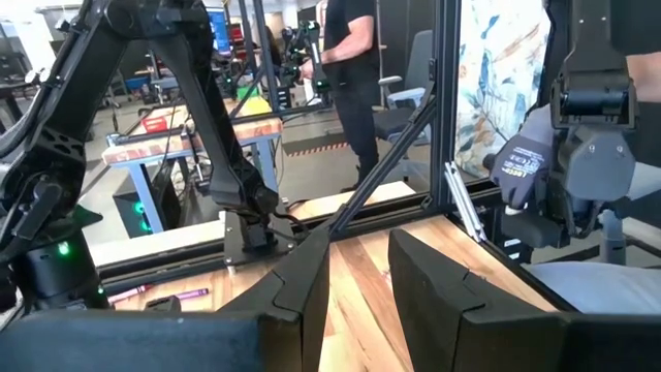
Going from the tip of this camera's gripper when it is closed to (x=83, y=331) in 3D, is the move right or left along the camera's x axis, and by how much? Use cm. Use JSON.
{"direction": "left", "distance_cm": 3.6}

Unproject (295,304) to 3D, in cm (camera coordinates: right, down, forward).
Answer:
(-0.7, 2.1, 6.0)

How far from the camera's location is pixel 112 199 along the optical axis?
308.9 cm

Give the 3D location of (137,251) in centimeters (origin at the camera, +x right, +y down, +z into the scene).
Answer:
(-38.3, 12.3, 65.5)

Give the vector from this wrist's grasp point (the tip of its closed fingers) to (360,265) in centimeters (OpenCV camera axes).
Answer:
(3.7, 10.7, 44.7)

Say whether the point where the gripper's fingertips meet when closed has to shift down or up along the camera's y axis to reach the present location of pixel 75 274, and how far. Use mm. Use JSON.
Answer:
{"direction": "down", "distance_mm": 62}

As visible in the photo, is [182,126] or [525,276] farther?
[182,126]

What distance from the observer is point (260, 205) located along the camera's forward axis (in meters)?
0.551

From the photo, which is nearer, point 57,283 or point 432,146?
point 57,283

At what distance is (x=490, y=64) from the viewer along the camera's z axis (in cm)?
238.6

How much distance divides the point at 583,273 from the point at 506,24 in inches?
81.67

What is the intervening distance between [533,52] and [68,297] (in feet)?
8.030

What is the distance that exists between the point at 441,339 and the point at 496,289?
0.049ft

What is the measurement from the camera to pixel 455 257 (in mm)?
548

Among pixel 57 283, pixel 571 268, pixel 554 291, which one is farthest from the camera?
pixel 571 268

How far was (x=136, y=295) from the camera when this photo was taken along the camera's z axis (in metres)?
0.543

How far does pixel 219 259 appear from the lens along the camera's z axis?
58.2 cm

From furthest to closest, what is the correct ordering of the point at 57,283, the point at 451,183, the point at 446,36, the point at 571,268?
the point at 571,268 > the point at 451,183 > the point at 446,36 > the point at 57,283

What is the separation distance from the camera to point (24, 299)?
0.304 m

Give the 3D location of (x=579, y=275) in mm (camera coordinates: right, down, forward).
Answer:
(506, 177, 677)

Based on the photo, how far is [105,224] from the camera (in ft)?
8.690

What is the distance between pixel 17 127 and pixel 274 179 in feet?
4.561

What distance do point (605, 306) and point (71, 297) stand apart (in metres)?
0.809

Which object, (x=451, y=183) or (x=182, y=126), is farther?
(x=182, y=126)

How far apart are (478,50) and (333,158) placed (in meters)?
1.643

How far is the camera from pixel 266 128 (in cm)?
156.7

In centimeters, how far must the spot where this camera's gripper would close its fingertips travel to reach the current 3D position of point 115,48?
37.2
